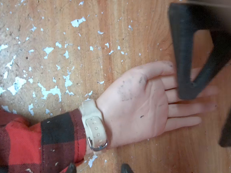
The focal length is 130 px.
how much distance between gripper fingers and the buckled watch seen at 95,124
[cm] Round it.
around 5 centimetres
